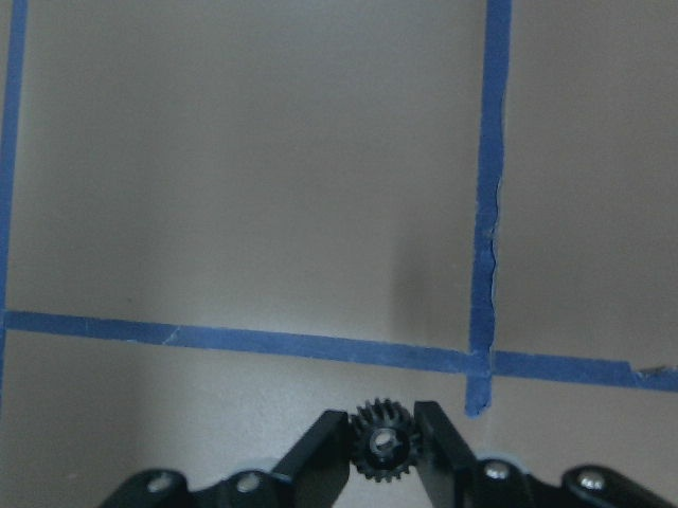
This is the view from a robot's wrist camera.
When you look at this picture and think about how far things are from the camera, which would you say is nearer, the spot at (164, 460) or the spot at (507, 374)?
The spot at (507, 374) is nearer the lens.
What distance is the spot at (592, 201) from the camera at? A rough figure will do.
Around 192 millimeters.
The spot at (438, 443) vs the spot at (123, 69), which is nearer the lens?
Closer: the spot at (438, 443)
